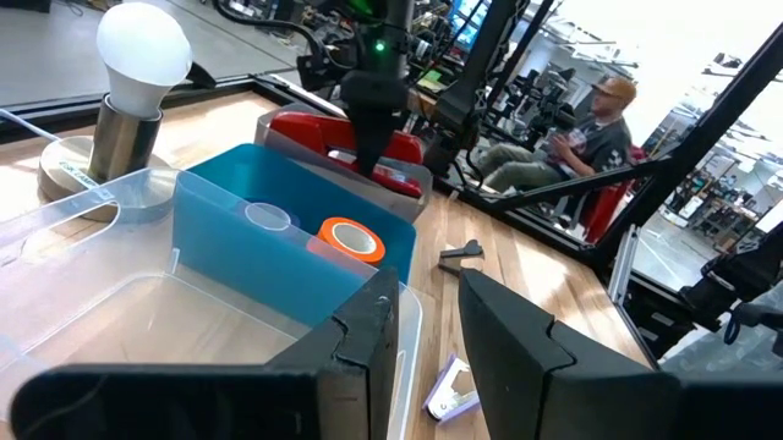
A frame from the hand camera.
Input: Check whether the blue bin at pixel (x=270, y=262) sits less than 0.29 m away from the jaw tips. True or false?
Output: True
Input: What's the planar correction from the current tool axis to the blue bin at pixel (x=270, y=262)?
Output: 0.100 m left, 0.069 m down
